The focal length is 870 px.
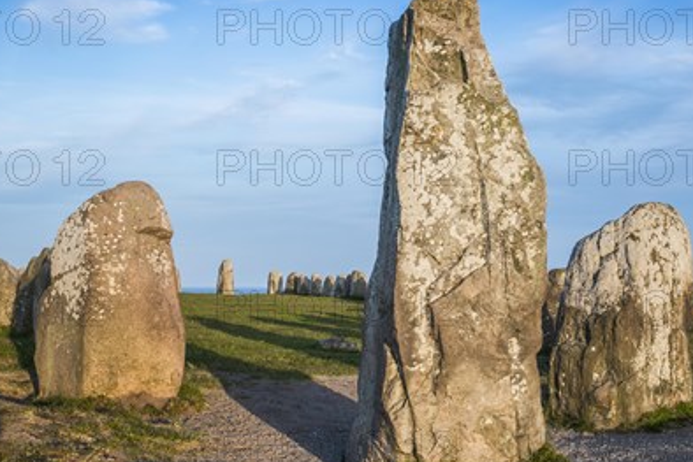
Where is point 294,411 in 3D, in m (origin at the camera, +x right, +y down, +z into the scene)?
(-0.87, 3.06, 14.85)

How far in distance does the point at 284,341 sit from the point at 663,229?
13467 mm

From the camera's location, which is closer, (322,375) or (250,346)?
(322,375)

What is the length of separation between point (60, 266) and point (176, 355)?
2.36 meters

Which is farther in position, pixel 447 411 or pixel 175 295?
pixel 175 295

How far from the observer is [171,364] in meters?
14.5

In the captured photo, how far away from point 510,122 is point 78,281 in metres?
7.61

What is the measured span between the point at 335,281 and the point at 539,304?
4196cm

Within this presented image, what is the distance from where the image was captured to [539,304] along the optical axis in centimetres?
1010

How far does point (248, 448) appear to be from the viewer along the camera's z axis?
467 inches

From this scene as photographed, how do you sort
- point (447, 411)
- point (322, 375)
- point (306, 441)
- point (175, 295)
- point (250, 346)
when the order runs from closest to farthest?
point (447, 411)
point (306, 441)
point (175, 295)
point (322, 375)
point (250, 346)

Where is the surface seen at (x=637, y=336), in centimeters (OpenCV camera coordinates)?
(463, 168, 1367)

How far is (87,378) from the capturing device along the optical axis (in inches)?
543

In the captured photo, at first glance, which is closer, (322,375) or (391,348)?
(391,348)

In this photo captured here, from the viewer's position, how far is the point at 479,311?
9792mm

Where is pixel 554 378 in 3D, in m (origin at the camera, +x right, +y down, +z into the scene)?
(3.41, 2.42, 14.15)

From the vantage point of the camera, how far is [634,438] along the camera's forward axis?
1271 cm

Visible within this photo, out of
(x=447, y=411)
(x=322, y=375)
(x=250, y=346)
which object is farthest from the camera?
(x=250, y=346)

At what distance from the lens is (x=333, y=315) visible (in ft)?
117

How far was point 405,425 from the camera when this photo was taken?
9.71m

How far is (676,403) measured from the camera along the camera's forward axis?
1372 cm

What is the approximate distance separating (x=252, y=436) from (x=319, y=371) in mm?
6831

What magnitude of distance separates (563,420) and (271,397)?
5253mm
